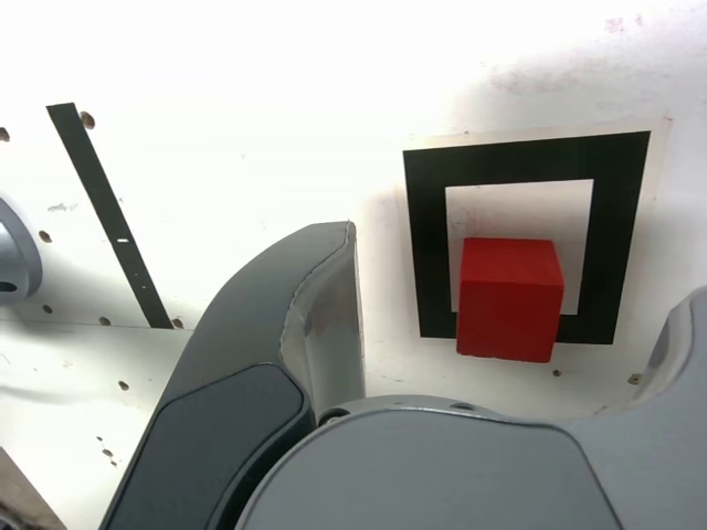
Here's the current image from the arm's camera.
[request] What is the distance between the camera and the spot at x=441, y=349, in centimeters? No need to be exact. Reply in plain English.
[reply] Seen from the camera, the spot at x=441, y=349 lies at a depth of 25 cm.
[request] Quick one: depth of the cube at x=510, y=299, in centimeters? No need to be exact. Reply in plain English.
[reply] The cube at x=510, y=299 is at a depth of 17 cm.
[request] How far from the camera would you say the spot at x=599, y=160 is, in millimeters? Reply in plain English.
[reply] The camera sees the spot at x=599, y=160 at a depth of 176 mm.
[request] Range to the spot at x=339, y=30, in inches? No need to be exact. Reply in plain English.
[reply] The camera is separated from the spot at x=339, y=30 by 7 in.
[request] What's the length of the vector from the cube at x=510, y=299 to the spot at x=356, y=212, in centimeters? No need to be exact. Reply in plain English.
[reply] The distance separating the cube at x=510, y=299 and the spot at x=356, y=212 is roughly 9 cm.
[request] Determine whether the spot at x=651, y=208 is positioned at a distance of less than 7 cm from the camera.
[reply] No
